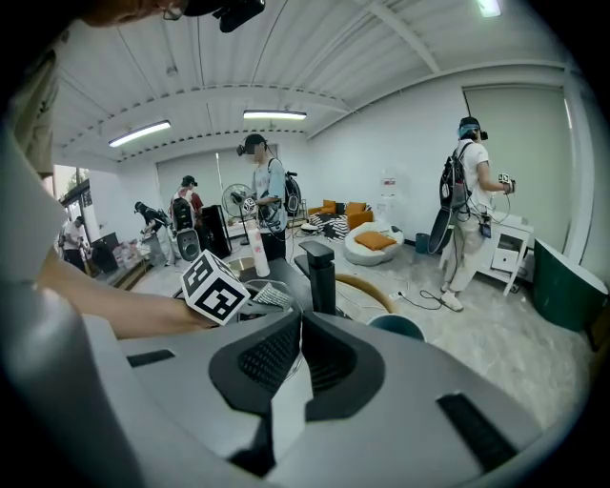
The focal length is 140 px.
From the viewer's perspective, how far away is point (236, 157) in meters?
3.435

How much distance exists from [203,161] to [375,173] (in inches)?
165.34

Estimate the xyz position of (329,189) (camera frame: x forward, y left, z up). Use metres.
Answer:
(3.775, -0.662, 1.459)

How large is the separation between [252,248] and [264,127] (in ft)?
13.599

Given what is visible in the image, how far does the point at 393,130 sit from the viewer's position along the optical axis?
1.885 m

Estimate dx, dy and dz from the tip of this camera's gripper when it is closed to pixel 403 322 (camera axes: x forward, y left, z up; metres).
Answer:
(0.063, -0.149, -0.063)

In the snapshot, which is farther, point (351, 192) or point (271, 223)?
point (351, 192)

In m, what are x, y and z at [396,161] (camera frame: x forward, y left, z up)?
(2.069, -1.576, 1.407)

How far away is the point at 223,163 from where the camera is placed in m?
3.340

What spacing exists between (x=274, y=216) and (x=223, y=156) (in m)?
3.488

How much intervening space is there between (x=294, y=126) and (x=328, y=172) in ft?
5.265

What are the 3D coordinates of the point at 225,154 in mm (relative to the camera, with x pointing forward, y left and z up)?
(3285, 2163, 2389)

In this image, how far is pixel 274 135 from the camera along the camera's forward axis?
11.599 ft

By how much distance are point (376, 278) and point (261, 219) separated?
1.474 m

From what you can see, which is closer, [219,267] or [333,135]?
[219,267]

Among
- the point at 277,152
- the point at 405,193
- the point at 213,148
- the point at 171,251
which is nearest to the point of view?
the point at 405,193

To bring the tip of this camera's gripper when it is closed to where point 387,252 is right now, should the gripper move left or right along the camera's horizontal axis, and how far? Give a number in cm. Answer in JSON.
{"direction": "right", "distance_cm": 109.9}

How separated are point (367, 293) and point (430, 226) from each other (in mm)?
2251

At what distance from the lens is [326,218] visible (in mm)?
3364

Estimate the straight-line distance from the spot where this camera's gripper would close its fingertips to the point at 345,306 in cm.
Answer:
147.4

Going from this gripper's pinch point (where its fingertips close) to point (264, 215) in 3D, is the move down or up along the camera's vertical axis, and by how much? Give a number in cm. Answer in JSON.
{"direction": "up", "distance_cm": 29.3}

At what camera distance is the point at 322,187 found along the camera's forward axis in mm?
3998

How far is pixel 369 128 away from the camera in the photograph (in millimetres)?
2249

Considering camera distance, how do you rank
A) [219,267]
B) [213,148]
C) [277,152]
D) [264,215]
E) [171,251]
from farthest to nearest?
[277,152]
[213,148]
[171,251]
[264,215]
[219,267]

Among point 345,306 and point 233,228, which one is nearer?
point 345,306

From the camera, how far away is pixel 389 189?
2.133m

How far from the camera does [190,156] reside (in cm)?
288.9
